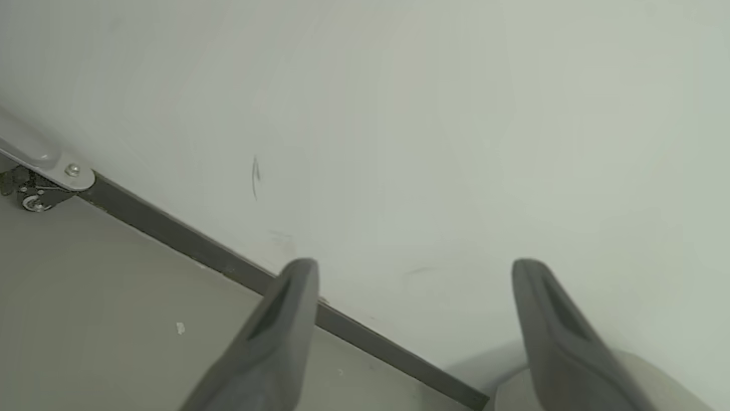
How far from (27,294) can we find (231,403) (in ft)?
1.904

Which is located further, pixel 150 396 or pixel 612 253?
pixel 612 253

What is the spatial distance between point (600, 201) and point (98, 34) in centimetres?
60.6

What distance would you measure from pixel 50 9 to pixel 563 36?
1.707ft

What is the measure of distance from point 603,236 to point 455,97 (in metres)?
0.293

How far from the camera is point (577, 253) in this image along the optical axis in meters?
0.662

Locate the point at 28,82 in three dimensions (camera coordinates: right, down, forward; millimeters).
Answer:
(-365, -134, 571)

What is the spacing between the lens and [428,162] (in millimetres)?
596

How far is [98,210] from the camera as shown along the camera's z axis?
0.671m

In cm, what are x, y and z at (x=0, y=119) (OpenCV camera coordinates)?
(-38.2, -9.1, 55.3)

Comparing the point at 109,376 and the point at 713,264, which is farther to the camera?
the point at 713,264

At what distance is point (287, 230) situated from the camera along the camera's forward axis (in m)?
0.682

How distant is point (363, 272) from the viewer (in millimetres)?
721

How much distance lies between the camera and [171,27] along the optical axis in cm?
52.3

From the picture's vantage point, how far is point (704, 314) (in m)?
0.709

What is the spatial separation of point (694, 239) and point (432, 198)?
0.369m

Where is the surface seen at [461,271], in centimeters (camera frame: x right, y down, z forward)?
(14.0, 9.7, 70.2)

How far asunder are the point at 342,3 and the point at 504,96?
19.8 cm

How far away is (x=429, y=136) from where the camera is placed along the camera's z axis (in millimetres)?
573

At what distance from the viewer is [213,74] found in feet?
1.811

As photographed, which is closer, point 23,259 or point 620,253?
point 23,259
